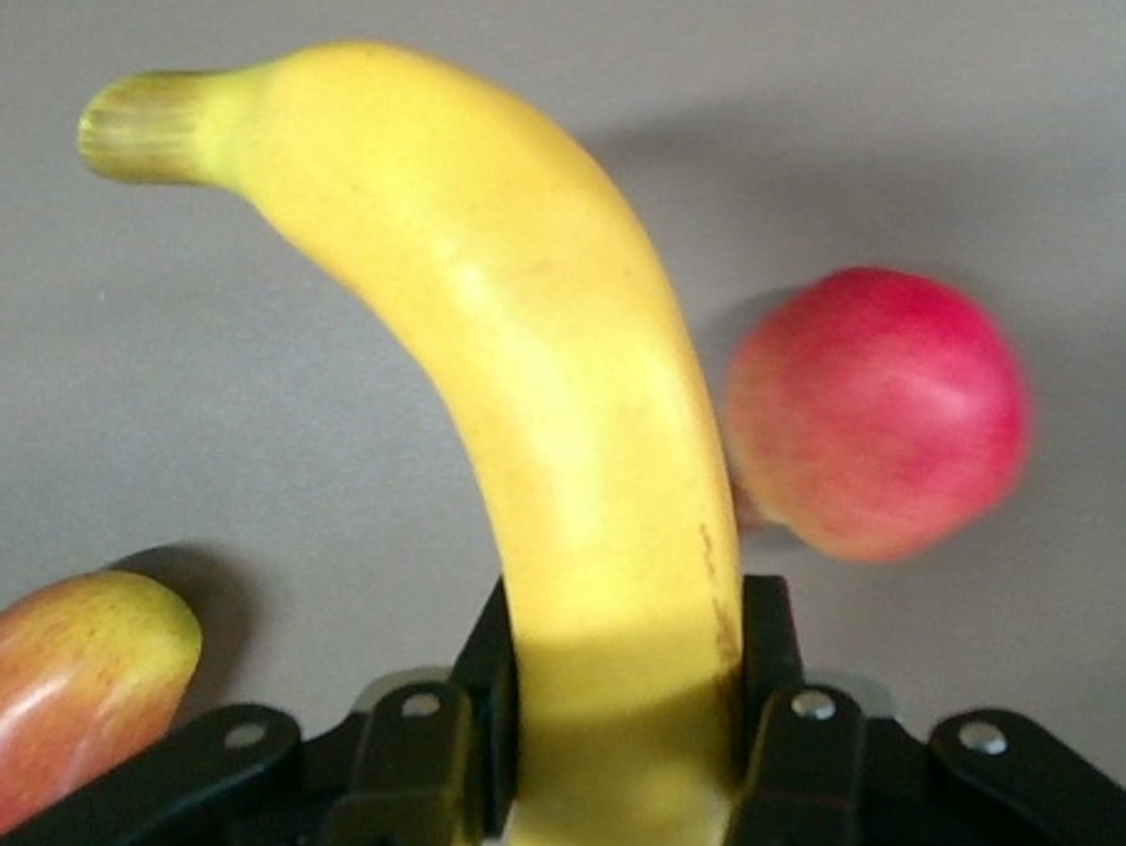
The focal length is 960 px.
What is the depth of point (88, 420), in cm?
30.8
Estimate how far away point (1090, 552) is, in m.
0.291
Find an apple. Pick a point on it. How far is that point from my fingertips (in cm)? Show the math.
Where the fingertips would meet: at (639, 661), depth ≈ 16.4 cm
Apple: at (871, 393), depth ≈ 22.4 cm
Forward = object depth - fingertip depth = 22.4 - 16.4 = 6.0 cm
Right of the fingertips ≈ 5.0 cm
Down from the fingertips ≈ -4.0 cm
Total distance = √(forward² + right² + down²) = √(6.0² + 5.0² + (-4.0)²) = 8.8 cm
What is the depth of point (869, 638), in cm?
29.5
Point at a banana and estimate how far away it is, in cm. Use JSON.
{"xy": [425, 187], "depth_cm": 12.7}
